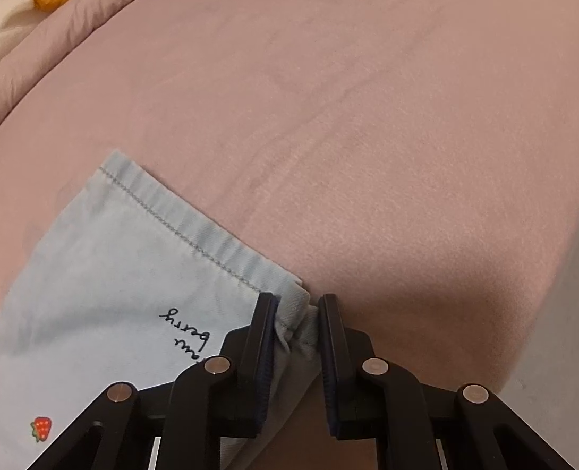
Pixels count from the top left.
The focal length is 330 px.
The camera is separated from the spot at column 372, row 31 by 17.8 centimeters.
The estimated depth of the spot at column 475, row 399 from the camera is 6.1 centimeters.
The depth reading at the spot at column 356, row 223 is 12.6 centimeters.
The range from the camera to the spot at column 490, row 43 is 15.1 centimeters.
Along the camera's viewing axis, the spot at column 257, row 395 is 7.2 centimeters out.
